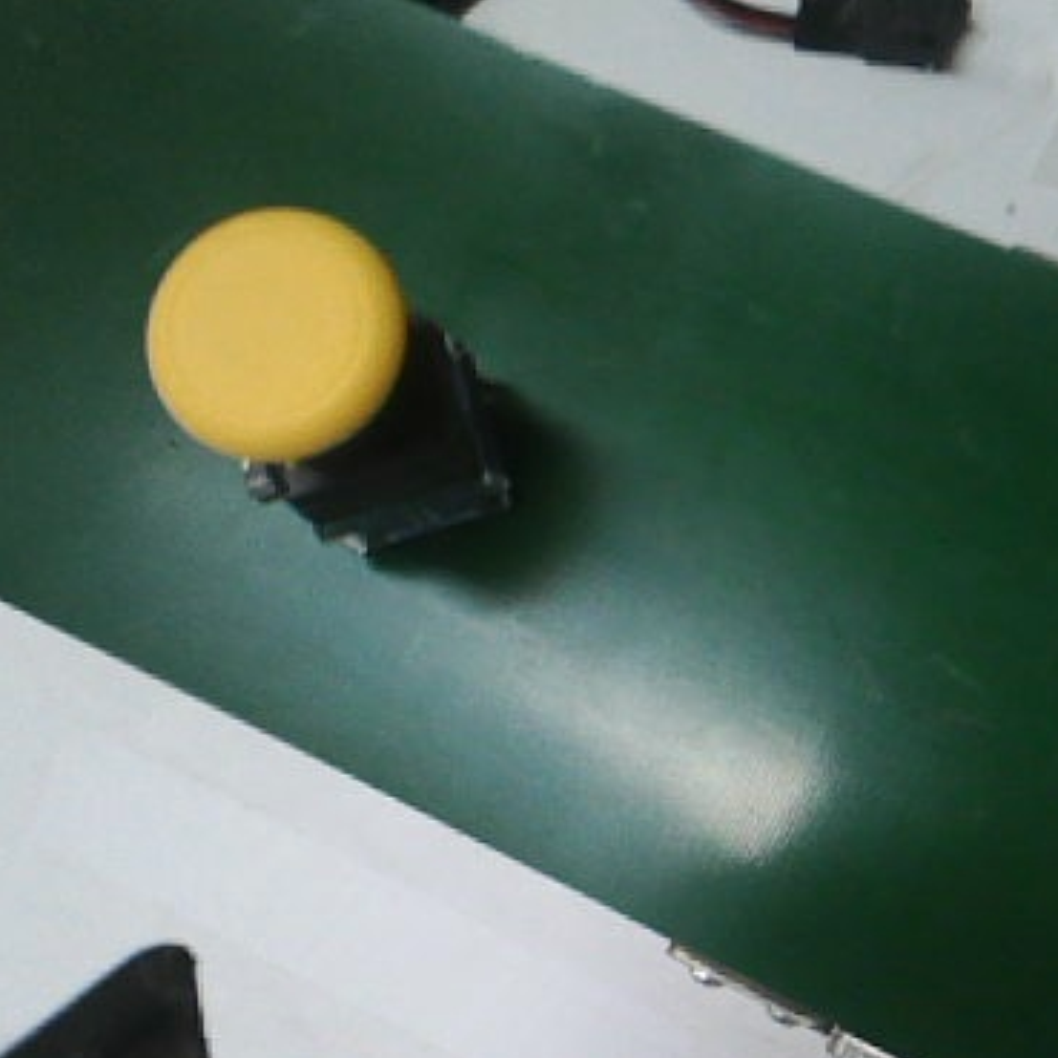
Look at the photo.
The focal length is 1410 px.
[request] From this photo, how wide is the yellow button? A rough figure will do.
[reply] Approximately 38 mm
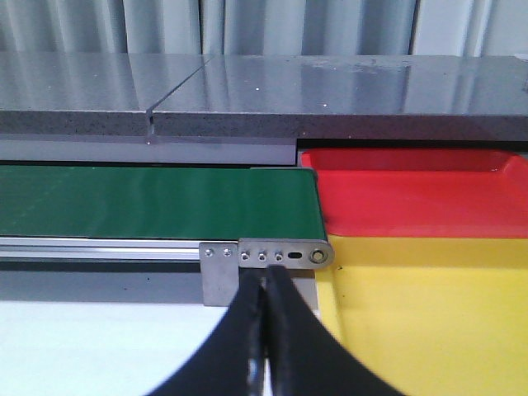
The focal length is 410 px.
[request] From this photo, how wide is the small metal bracket near [219, 256]? A rough figure will do.
[reply] Approximately 32 mm
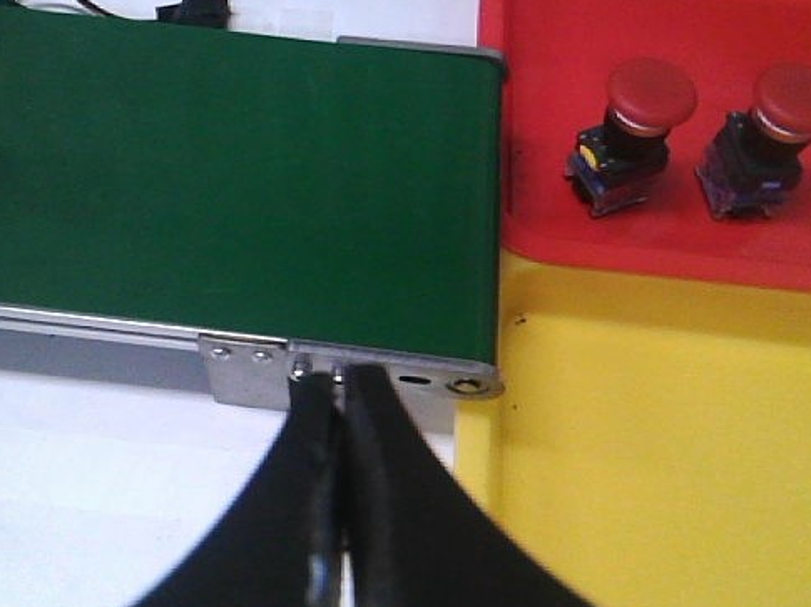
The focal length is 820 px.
[request] From this photo, how wide is the red button near [651, 94]? A rough figure will do.
[reply] Approximately 35 mm
